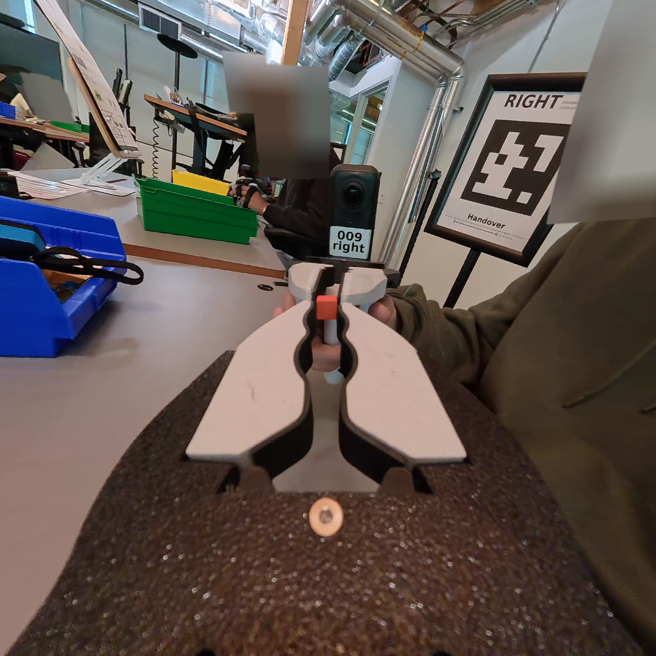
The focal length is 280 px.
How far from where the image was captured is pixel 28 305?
0.239 m

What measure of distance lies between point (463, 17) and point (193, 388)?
4.634 m

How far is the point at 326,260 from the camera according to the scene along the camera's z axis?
9.57 inches

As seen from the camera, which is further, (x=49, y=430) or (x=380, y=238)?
(x=380, y=238)

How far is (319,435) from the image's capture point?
0.915 feet

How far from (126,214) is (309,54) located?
15.965 ft

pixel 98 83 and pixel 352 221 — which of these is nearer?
pixel 352 221

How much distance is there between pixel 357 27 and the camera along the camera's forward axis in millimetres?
2773

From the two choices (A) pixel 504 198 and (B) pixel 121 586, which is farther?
(A) pixel 504 198

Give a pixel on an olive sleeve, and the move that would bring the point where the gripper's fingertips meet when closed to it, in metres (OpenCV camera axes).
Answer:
(461,337), offset (0.193, 0.024, 0.253)

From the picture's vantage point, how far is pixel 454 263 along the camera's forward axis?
3.049m

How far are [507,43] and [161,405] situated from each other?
4.317 meters

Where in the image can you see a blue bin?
(53, 284)

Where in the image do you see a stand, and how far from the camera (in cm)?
(515, 170), 55.1 cm

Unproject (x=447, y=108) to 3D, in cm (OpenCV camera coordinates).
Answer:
(139.9, -256.0, 321.4)

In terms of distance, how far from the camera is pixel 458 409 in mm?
74

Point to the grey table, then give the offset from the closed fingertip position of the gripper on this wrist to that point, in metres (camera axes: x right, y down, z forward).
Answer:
[160, 355], offset (-0.195, 0.042, 0.178)

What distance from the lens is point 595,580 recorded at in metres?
0.190

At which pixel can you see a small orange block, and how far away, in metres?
[326,308], 0.139 metres

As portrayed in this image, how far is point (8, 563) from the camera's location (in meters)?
0.147

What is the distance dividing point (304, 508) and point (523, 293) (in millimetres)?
426

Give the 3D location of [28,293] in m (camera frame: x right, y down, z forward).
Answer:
(-0.254, -0.029, 0.234)
